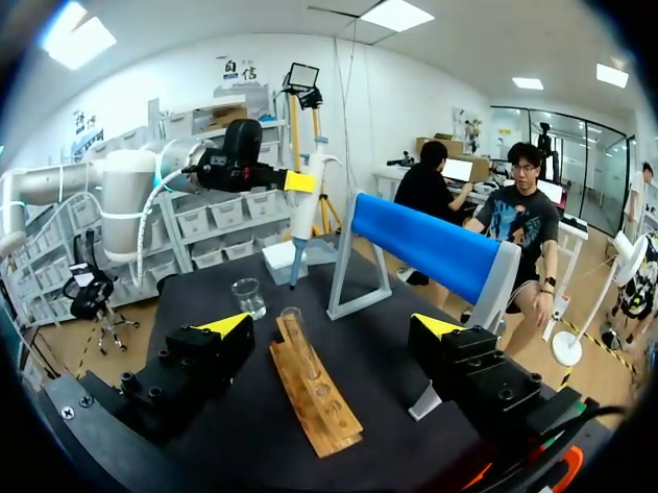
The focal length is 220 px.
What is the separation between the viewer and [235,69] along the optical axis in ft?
5.265

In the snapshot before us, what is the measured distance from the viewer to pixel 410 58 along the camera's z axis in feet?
7.671

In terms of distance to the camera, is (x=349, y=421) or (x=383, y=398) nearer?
(x=349, y=421)

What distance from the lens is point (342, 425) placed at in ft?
0.626

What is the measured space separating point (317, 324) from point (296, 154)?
1.568 meters

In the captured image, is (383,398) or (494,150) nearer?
(383,398)

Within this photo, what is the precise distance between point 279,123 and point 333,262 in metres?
1.499

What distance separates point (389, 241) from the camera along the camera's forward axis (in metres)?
0.307

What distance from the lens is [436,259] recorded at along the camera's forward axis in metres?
0.233

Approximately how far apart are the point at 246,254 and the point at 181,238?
649 mm

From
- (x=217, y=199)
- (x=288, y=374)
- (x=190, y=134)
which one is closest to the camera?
(x=288, y=374)

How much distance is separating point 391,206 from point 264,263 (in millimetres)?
536

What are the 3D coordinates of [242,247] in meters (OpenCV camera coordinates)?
(-0.814, 0.013, 1.963)

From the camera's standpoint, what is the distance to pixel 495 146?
393.4cm

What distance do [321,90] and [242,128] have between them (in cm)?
247.8

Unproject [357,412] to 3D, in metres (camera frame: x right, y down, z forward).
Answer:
(0.042, 0.260, 0.270)

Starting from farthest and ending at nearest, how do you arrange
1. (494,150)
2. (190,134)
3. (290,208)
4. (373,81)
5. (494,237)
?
1. (494,150)
2. (373,81)
3. (290,208)
4. (190,134)
5. (494,237)

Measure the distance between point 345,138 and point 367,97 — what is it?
0.691 meters

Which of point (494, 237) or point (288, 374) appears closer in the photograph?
point (288, 374)

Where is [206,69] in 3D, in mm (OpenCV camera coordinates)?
(-1295, -1833, 1462)

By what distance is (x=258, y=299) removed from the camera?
474mm

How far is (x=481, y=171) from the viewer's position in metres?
2.624

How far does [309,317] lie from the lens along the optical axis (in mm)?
485
